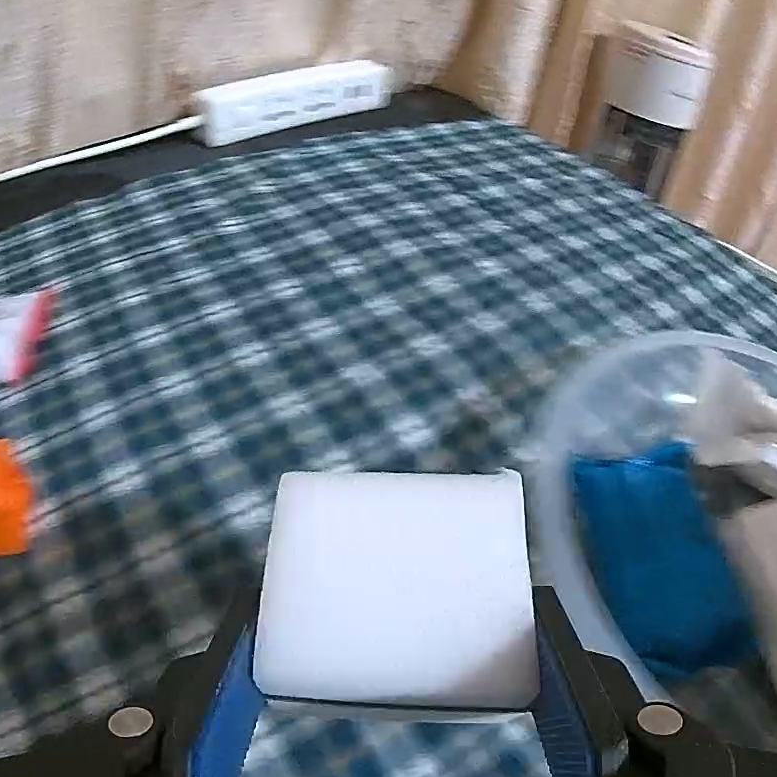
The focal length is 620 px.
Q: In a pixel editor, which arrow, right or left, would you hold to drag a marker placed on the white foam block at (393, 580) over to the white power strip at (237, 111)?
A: left
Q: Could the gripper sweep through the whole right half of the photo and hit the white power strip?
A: no
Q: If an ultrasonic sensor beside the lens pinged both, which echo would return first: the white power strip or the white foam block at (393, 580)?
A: the white foam block
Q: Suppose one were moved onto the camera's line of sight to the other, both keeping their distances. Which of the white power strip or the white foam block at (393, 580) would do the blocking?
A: the white foam block
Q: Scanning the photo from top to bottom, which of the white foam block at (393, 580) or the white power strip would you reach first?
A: the white power strip
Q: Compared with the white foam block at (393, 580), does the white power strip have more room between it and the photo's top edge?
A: no
